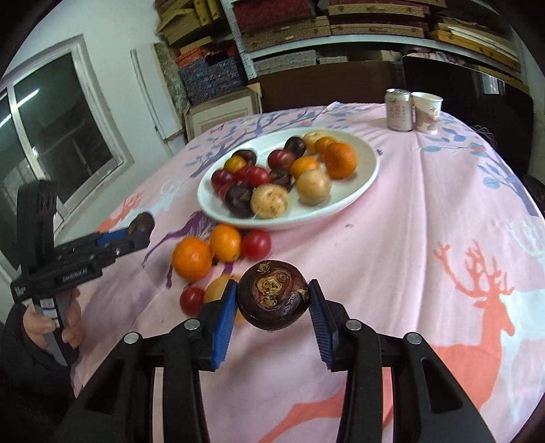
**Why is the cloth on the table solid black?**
It isn't; it's pink with a pattern.

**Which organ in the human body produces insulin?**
The pancreas.

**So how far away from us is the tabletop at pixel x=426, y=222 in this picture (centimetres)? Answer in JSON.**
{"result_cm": 18.0}

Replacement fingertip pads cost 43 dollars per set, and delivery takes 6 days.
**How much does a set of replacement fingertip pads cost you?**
A set of replacement fingertip pads costs 43 dollars.

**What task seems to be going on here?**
Round fruit seems to be getting picked up with grippers, perhaps to move it to or from the dish.

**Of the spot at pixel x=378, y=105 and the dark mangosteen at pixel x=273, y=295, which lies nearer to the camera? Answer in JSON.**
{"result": "dark mangosteen at pixel x=273, y=295"}

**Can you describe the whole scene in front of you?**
I see a table covered with a pink patterned cloth, with a white dish full of assorted round fruit and more fruit lying loose beside it. A black gripper in front of me holds a dark round fruit, and at the left a person's hand holds another black gripper device. Two cups or cans stand at the far side of the table, with shelves of boxes and baskets behind.

